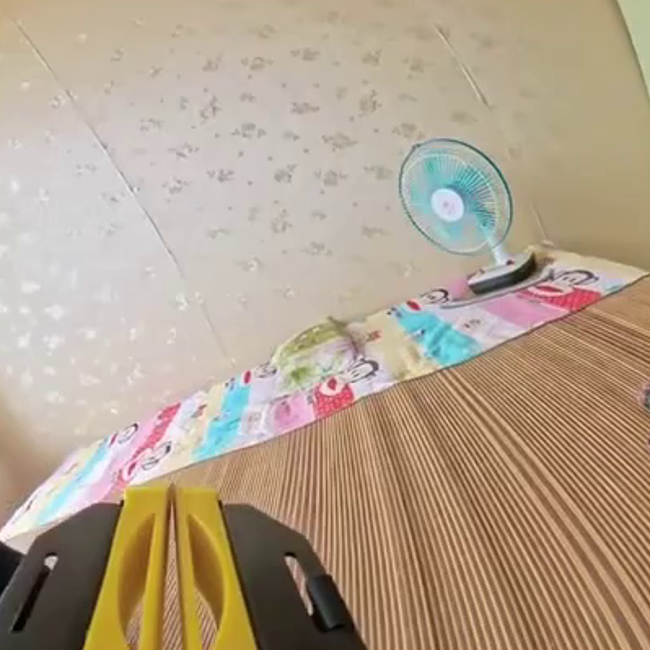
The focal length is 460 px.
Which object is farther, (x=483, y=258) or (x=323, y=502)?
(x=483, y=258)

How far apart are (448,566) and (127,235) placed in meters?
1.635

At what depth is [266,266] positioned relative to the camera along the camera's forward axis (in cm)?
171.2

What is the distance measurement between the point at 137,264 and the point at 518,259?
1.323 meters

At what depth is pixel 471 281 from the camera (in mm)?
1526

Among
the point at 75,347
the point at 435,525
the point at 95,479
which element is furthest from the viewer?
the point at 75,347

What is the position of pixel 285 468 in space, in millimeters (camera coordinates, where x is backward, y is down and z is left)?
(-815, 257, 66)

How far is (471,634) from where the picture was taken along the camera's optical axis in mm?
342

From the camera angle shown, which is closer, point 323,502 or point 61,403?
point 323,502

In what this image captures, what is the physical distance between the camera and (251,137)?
5.371ft

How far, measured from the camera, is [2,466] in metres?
1.770

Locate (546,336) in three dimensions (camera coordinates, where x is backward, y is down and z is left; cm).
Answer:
(-95.6, -0.8, -46.1)

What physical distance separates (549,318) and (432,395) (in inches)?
14.58

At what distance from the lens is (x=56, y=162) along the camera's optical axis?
1.631 meters

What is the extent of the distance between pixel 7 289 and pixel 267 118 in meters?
1.274

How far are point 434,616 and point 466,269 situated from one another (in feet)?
4.756

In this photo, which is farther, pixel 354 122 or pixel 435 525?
pixel 354 122

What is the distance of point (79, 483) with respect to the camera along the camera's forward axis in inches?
51.64

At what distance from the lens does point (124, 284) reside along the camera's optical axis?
1.718 m

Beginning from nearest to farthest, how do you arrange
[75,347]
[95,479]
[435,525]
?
[435,525] → [95,479] → [75,347]

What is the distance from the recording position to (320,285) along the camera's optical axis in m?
1.724

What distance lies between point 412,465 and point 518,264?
97.4 cm

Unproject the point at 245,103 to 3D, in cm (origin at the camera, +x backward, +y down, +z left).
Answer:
(-162.0, -80.3, 22.1)
